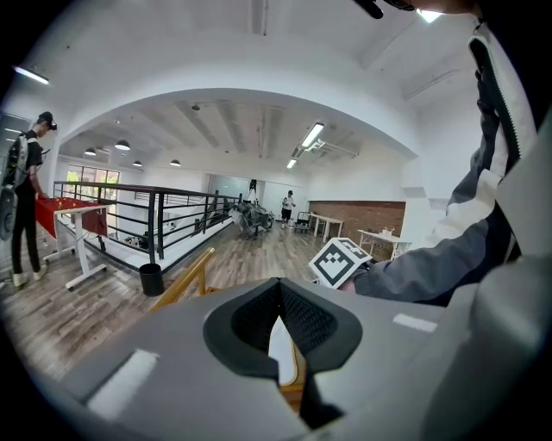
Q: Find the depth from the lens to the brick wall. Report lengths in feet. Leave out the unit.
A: 10.4
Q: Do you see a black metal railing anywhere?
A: Yes
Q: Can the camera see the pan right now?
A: No
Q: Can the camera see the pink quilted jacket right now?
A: No
